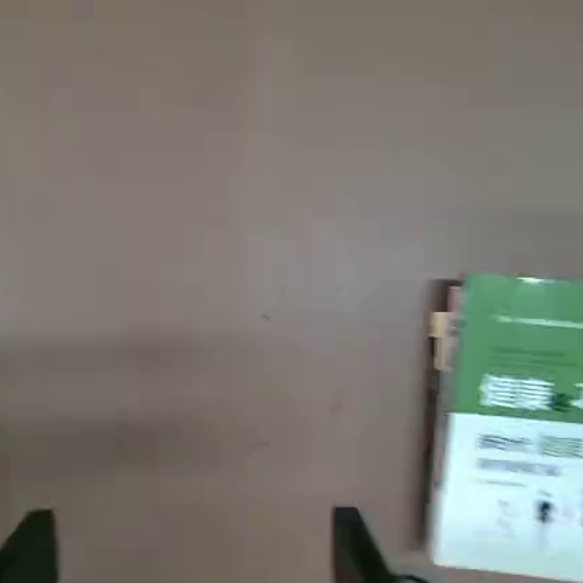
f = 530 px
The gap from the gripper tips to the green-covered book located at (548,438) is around 37.4 centimeters.
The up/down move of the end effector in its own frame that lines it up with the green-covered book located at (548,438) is 6.2 centimeters down.
